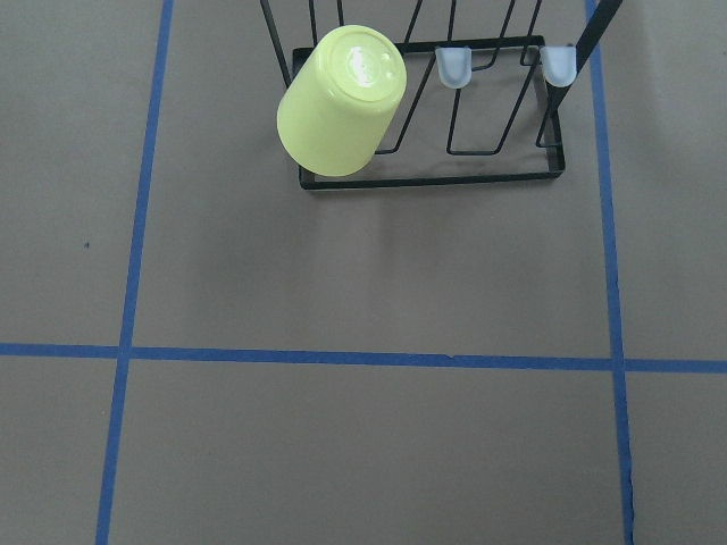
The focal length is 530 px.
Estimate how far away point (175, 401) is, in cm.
43.1
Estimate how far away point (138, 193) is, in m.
0.467
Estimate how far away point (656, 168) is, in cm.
45.8
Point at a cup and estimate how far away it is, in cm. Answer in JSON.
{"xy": [339, 105], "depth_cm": 30.3}
